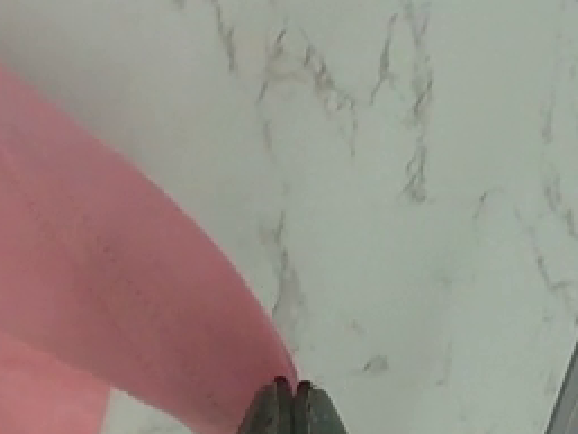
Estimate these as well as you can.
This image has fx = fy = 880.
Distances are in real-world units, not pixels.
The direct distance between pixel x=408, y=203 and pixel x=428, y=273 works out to 3 cm.
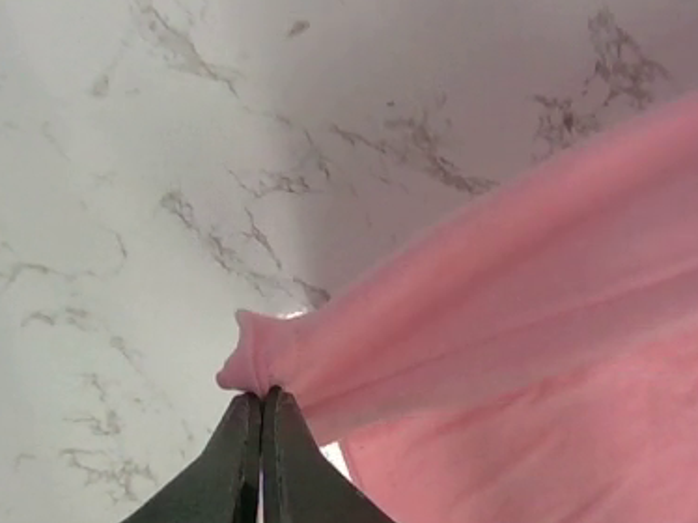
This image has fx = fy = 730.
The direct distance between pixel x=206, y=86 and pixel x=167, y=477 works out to 22 cm.
